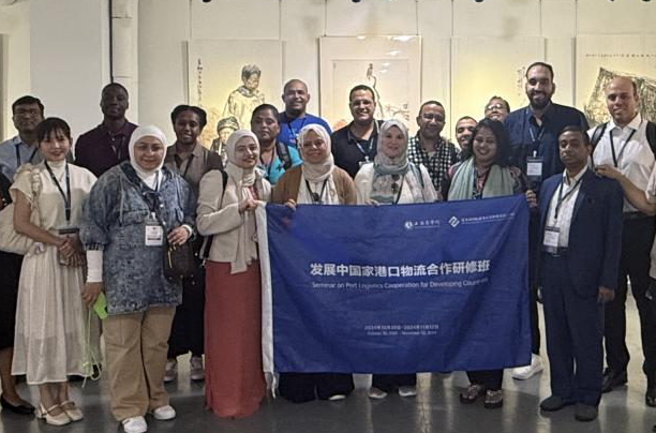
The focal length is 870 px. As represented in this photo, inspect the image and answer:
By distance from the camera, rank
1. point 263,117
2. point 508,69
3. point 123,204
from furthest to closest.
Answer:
1. point 508,69
2. point 263,117
3. point 123,204

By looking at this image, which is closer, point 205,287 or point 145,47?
point 205,287

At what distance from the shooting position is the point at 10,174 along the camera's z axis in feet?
19.1

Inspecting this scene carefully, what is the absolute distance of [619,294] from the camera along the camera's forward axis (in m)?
4.87

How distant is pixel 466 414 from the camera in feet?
15.5

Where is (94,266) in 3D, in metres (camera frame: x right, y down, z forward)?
(-1.16, 0.25, 4.42)

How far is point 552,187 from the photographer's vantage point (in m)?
4.60

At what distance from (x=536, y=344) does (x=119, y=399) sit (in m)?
2.32

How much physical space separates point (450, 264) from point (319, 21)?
4.58 metres

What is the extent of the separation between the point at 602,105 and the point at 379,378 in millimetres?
4601

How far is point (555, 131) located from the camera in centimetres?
504

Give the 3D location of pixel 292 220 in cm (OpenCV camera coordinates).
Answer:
(-19, 2, 468)

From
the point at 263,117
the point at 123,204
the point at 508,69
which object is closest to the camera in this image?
the point at 123,204

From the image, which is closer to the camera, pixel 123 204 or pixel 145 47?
pixel 123 204

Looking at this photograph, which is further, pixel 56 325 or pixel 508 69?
pixel 508 69

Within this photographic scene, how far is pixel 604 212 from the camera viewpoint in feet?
14.3

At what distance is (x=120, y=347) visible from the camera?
454cm

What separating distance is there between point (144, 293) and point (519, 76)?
519 cm

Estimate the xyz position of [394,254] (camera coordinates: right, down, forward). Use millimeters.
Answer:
(366, 205, 4663)

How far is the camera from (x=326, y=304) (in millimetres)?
4705

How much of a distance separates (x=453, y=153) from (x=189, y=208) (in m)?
1.74

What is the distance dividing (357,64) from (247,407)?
15.1ft

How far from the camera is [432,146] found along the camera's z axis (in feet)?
17.7
